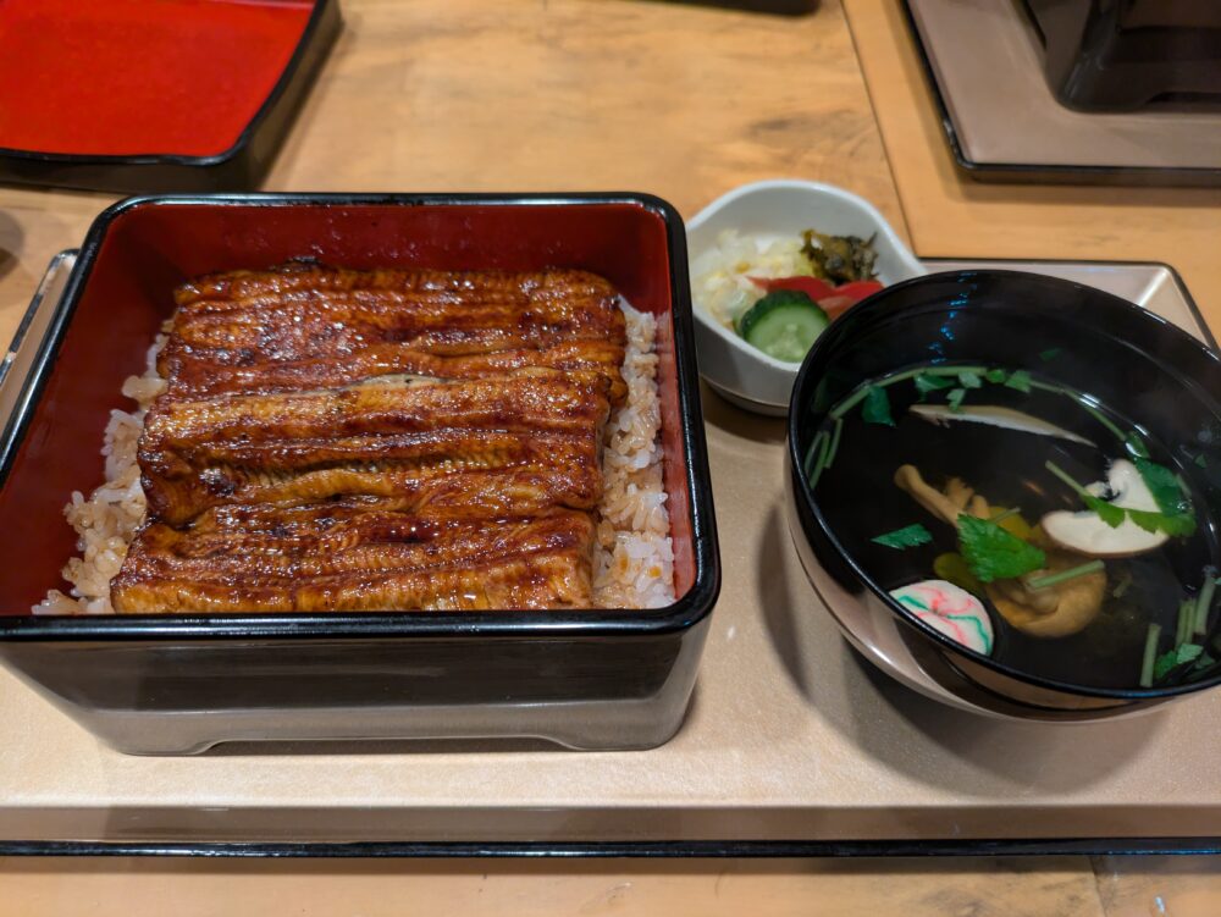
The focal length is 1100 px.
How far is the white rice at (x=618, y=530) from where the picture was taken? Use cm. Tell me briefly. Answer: The distance between the lens and the white rice at (x=618, y=530) is 28.1 cm.
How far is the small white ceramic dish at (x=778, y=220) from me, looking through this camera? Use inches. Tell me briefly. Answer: In camera coordinates, the small white ceramic dish at (x=778, y=220) has a depth of 14.1 in.
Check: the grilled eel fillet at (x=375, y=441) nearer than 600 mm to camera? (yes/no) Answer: yes
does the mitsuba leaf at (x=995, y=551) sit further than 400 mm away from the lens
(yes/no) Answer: no
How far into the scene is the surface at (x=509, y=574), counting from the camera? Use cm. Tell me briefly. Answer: From the viewpoint of this photo, the surface at (x=509, y=574) is 25.0 cm away.
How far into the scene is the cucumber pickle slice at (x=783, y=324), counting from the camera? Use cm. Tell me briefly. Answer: The camera is separated from the cucumber pickle slice at (x=783, y=324) by 31.9 cm.
